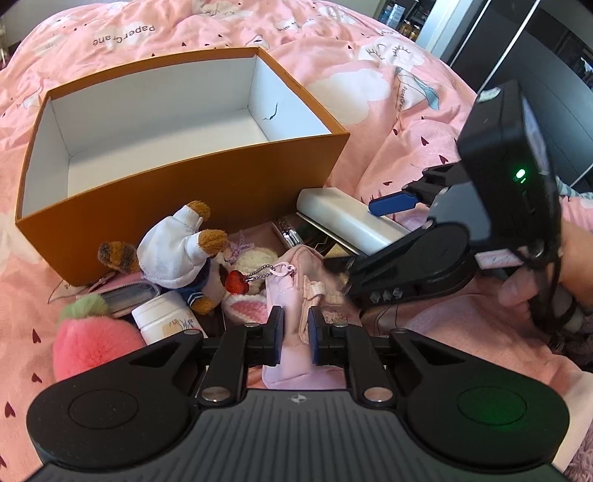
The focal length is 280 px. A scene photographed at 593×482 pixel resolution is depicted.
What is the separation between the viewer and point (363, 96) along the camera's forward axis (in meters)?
0.352

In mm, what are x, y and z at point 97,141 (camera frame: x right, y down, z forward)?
(-285, -151, 298)

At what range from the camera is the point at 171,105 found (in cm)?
32.7

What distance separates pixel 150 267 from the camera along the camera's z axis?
164 millimetres

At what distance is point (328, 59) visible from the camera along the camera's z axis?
450 mm

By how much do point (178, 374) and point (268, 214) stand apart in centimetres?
24.6

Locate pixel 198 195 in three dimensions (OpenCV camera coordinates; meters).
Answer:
(-0.082, -0.042, 0.216)

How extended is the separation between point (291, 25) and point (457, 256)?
2.851 ft

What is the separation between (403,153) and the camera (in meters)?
0.343

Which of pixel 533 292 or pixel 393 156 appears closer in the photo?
pixel 533 292

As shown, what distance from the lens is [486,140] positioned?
89 millimetres

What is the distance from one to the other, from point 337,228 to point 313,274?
10.0 centimetres

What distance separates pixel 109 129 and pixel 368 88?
0.382 m

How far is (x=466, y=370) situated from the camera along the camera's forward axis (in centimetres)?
6.1

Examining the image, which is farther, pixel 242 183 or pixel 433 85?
pixel 433 85

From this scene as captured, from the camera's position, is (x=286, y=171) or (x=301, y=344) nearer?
(x=301, y=344)

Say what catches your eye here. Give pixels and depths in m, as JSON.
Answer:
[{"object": "white jar", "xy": [167, 323], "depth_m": 0.177}, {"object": "open orange box", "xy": [208, 193], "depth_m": 0.220}, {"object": "pink fuzzy strawberry", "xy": [89, 345], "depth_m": 0.138}, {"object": "white hoodie", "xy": [174, 252], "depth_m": 0.166}, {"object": "long white case", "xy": [345, 219], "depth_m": 0.267}, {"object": "pink mini backpack", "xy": [297, 297], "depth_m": 0.165}]

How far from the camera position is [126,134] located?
32.1cm
